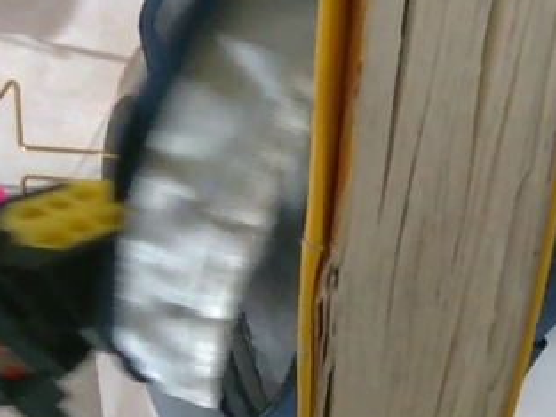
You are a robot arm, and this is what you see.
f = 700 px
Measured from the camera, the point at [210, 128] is 0.234 m away.
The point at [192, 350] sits 0.272 m from the camera.
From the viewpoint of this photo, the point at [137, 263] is 0.268 m away.
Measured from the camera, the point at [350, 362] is 0.060 m away.
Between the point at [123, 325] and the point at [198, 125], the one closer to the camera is the point at [198, 125].
